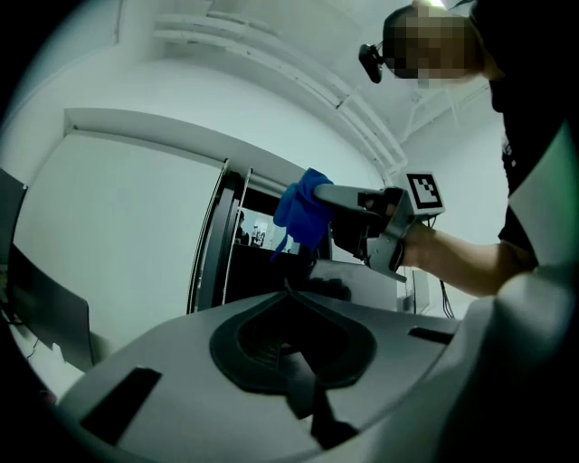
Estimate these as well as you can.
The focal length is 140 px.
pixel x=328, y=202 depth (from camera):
190 mm
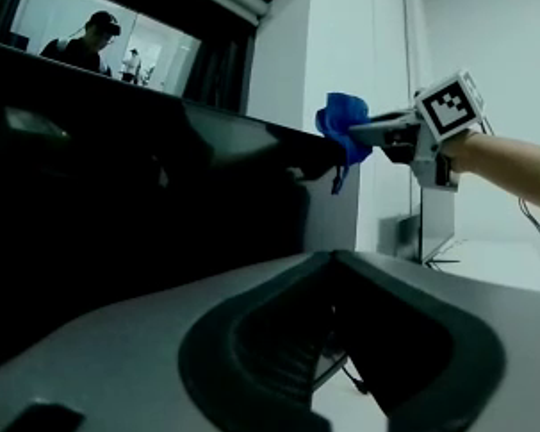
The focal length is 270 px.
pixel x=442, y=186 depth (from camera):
333 mm
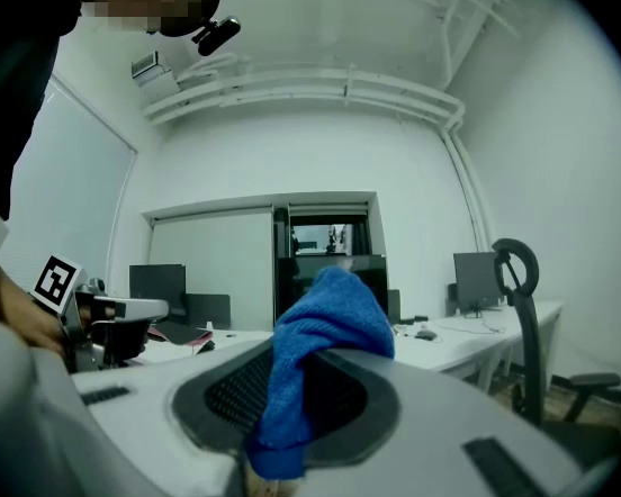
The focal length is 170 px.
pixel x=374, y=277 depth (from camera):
936 mm
